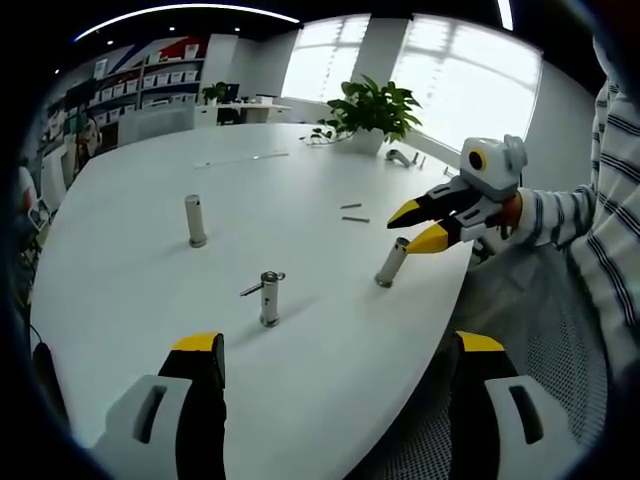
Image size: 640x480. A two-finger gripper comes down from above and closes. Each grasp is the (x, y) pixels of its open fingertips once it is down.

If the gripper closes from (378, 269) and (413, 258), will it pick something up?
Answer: Yes

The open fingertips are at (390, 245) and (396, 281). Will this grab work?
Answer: Yes

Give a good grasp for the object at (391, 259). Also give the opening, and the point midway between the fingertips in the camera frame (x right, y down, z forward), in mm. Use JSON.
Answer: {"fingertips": [[378, 249], [411, 273]], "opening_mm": 50, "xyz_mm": [73, 20, 245]}

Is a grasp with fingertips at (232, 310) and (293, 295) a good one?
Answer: Yes

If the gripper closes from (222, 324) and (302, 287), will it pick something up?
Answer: Yes

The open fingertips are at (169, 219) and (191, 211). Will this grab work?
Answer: No

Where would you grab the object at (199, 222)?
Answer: [[185, 216], [205, 223]]

